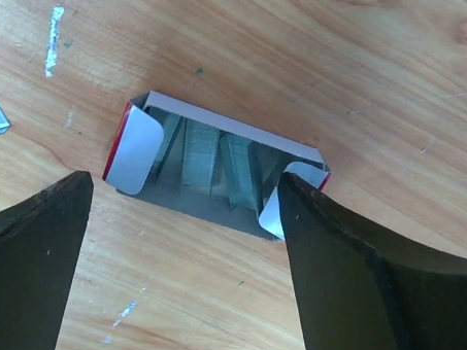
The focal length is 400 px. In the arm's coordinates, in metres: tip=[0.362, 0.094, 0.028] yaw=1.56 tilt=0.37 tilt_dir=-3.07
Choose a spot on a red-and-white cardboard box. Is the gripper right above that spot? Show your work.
Red-and-white cardboard box: pixel (140, 136)
Spot straight below the gripper: (185, 170)
Offset right in the image ≈ -0.013 m
Offset up in the image ≈ 0.022 m
Image right, in the arm's axes = (cos(yaw), sin(yaw)) = (cos(1.56), sin(1.56)) = (0.011, 1.000)
Image up, in the arm's axes = (-sin(yaw), cos(yaw)) = (-1.000, 0.011)
Move = offset right * image right + offset up * image up = -0.013 * (0.011, 1.000) + 0.022 * (-1.000, 0.011) = (-0.022, -0.013) m
Goal = tip + move = (0.362, 0.094) + (-0.022, -0.013) = (0.340, 0.081) m
Length of the move = sqrt((-0.022)^2 + (-0.013)^2) = 0.026 m
Lined up (within 0.02 m)? 0.026 >= 0.02, so no
